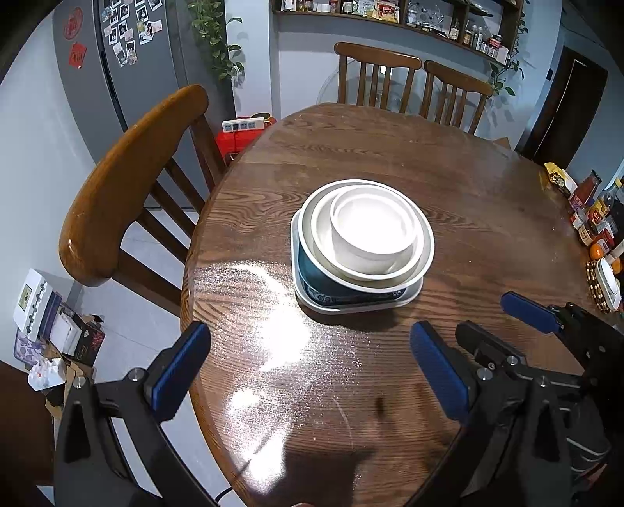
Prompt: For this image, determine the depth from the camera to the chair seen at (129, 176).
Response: About 9.7 inches from the camera.

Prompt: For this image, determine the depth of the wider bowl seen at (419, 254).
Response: About 8.5 inches from the camera.

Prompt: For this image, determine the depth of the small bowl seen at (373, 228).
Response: About 8.6 inches from the camera.

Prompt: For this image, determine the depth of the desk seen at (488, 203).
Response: About 14.8 inches from the camera.

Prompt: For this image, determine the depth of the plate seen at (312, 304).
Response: About 8.9 inches from the camera.

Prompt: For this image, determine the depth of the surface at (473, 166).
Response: About 17.6 inches from the camera.

